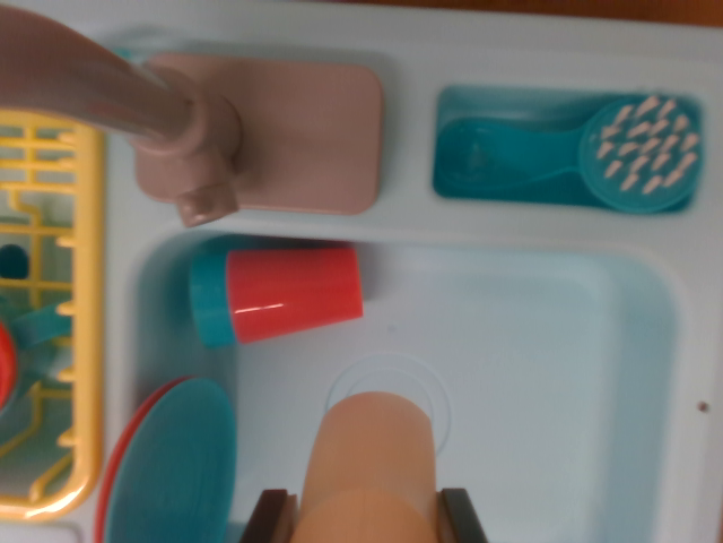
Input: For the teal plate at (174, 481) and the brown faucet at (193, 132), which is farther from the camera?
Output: The teal plate.
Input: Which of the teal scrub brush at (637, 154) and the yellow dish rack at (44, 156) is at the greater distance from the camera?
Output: The yellow dish rack.
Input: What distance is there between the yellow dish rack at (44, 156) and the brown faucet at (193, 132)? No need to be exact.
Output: 14 centimetres.
